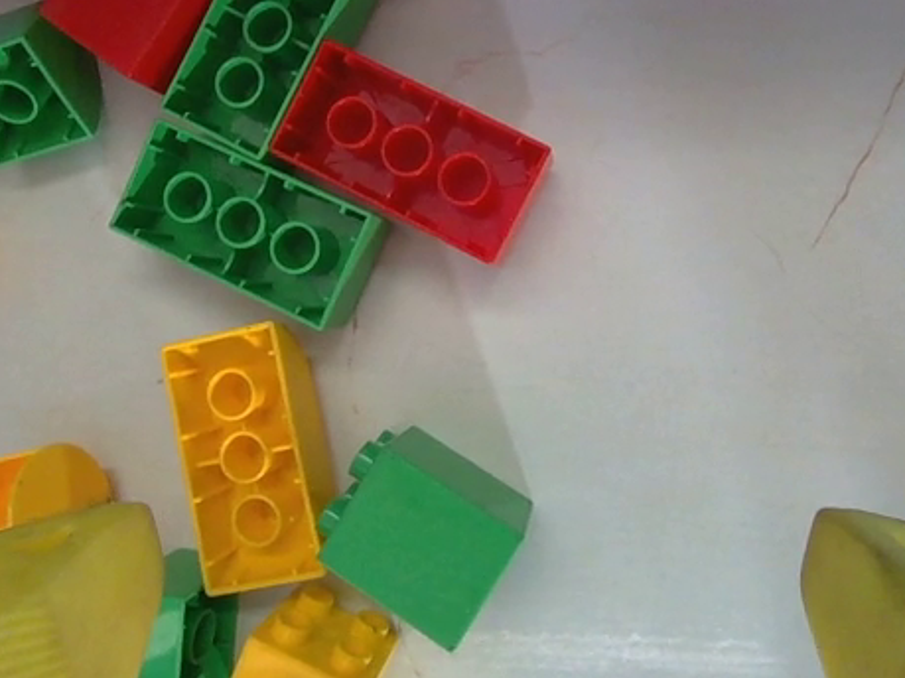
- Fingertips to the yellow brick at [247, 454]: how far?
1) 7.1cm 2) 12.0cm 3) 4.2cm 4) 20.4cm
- 2) 12.0cm
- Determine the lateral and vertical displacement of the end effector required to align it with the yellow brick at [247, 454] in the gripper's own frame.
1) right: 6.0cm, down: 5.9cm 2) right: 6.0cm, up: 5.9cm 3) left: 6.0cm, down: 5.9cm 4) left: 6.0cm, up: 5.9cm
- 3) left: 6.0cm, down: 5.9cm
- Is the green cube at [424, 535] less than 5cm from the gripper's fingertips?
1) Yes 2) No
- 2) No
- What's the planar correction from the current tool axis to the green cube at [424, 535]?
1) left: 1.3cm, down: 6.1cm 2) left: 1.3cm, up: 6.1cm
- 1) left: 1.3cm, down: 6.1cm
